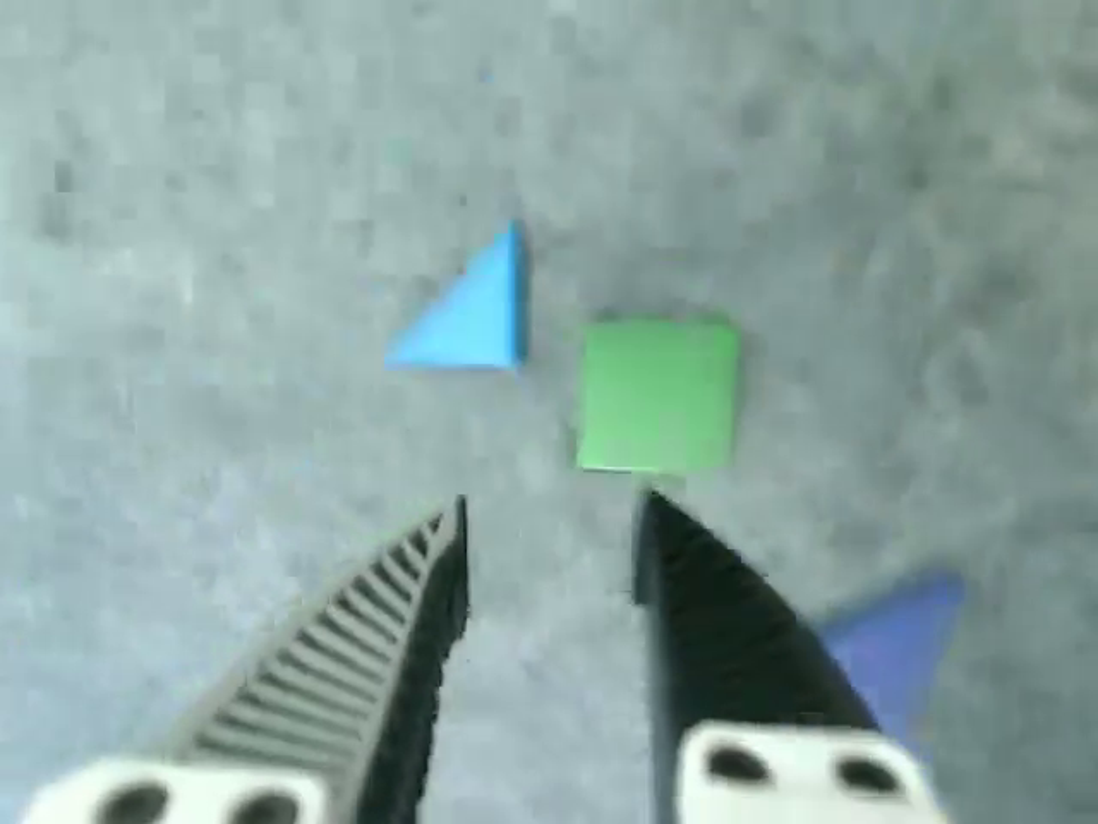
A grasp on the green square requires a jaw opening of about 1.4 inches.
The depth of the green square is 7.4 inches.
